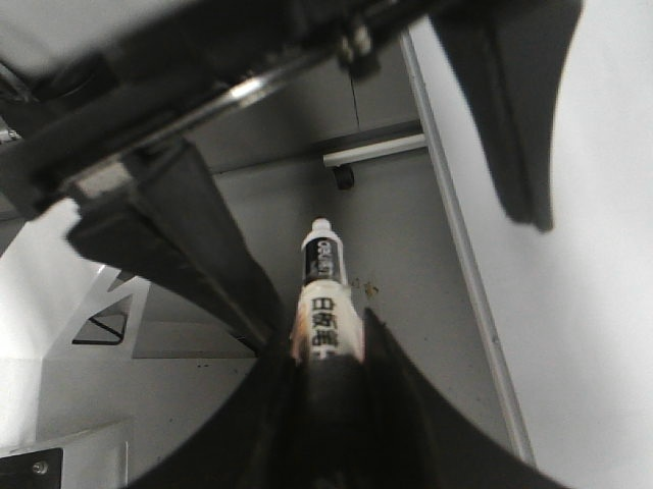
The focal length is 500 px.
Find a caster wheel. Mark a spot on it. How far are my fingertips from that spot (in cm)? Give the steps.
Where the fingertips would meet: pixel (336, 370), depth ≈ 11.7 cm
Caster wheel: pixel (345, 178), depth ≈ 131.6 cm
Ahead = object depth - fingertip depth = 131.6 - 11.7 = 119.9 cm
Right of the fingertips ≈ 5.5 cm
Down from the fingertips ≈ -17.4 cm
Total distance = sqrt(ahead^2 + right^2 + down^2) = sqrt(119.9^2 + 5.5^2 + (-17.4)^2) = 121.3 cm
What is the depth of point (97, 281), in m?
0.449
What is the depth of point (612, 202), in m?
0.321
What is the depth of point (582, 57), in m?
0.348
